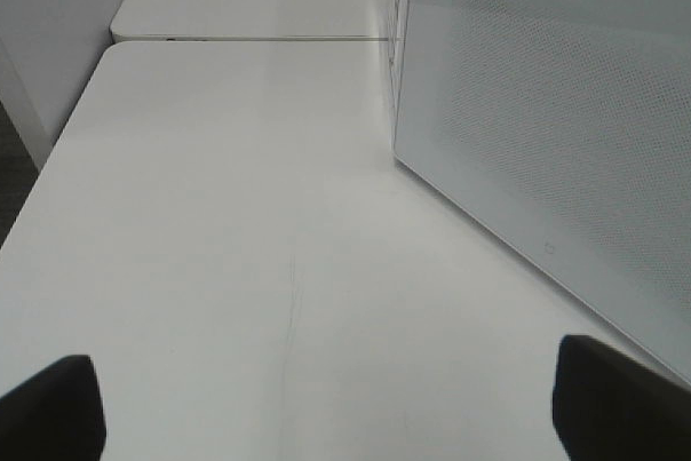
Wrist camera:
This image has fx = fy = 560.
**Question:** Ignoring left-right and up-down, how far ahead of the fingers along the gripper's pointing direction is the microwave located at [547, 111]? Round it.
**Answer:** 28 centimeters

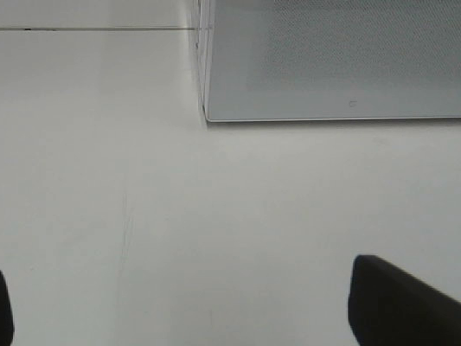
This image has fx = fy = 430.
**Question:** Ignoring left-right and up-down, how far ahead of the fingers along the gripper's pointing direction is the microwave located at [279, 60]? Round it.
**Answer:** 37 centimeters

